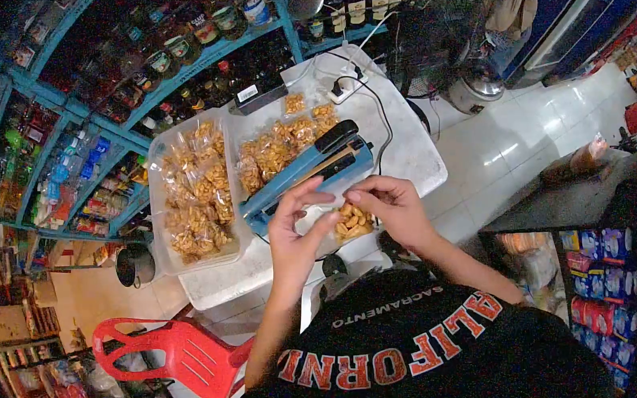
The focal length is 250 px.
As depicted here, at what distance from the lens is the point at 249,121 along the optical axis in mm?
585

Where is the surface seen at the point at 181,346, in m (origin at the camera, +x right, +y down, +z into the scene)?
(-0.663, 0.678, 0.880)

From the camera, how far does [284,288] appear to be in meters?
0.252

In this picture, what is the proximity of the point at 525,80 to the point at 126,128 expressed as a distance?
2062 mm

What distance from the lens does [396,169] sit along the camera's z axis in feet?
1.720

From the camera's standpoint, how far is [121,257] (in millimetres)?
1322

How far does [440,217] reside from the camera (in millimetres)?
1162

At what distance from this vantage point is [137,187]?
0.969m

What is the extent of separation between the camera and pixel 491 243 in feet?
3.174

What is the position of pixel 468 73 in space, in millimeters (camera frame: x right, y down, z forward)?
(811, -711, 1055)

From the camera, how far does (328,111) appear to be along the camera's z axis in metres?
0.560

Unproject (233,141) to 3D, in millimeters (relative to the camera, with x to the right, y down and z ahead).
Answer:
(-211, -143, 577)

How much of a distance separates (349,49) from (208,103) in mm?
463

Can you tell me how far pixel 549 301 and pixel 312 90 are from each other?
126.1 centimetres

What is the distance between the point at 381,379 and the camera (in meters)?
0.143

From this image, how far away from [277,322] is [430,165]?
45.4 centimetres
